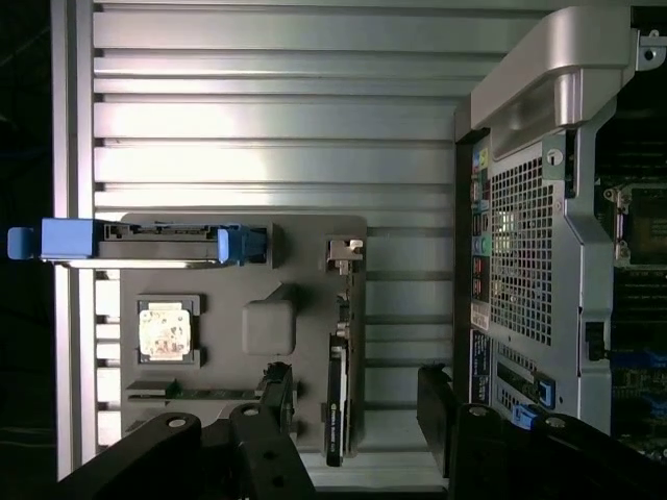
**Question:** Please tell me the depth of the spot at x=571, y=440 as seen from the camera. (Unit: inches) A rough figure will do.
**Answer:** Roughly 4 inches.

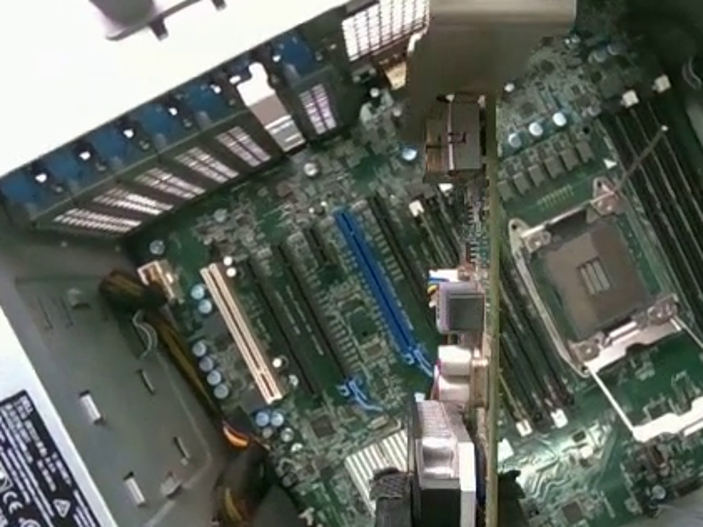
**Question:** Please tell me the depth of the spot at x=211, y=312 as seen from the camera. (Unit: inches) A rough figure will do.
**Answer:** Roughly 15 inches.

